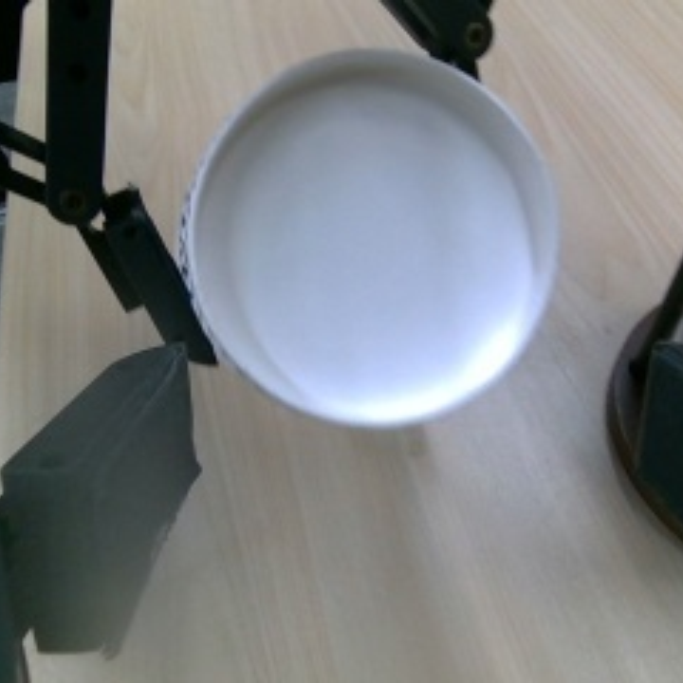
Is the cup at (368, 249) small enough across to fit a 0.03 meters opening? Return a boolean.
false
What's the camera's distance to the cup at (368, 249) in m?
From where the picture was taken, the cup at (368, 249) is about 0.098 meters away.
